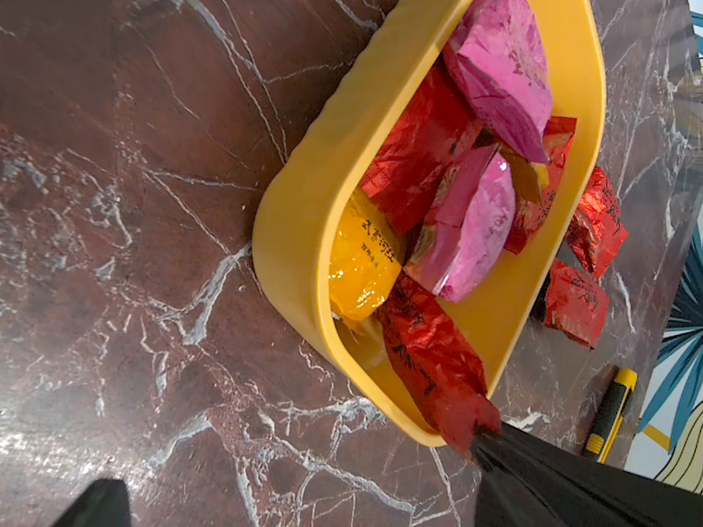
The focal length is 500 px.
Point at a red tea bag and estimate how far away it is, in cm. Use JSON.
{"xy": [434, 358], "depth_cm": 22.4}
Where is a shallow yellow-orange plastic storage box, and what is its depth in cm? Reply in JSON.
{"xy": [299, 209], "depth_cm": 20.0}
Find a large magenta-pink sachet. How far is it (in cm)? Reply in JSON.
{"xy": [494, 56], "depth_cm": 19.4}
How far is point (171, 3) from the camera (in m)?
0.200
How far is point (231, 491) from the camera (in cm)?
25.1
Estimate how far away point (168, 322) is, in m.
0.216
